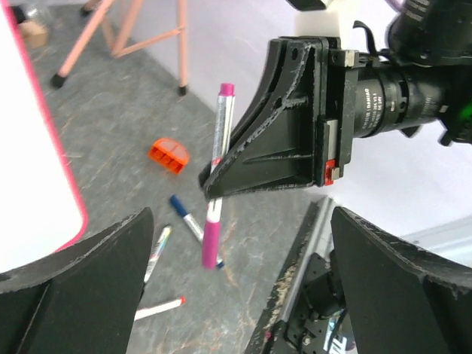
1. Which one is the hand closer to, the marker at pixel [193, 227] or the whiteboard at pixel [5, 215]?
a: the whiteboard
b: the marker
a
